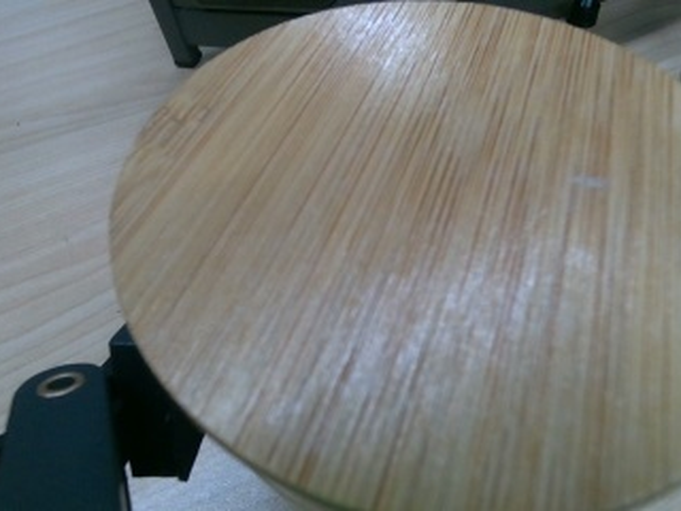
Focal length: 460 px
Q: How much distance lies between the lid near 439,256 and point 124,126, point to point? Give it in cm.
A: 22.6
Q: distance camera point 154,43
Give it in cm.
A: 27.2
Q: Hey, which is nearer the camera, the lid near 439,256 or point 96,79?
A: lid near 439,256
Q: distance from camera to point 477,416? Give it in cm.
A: 3.8
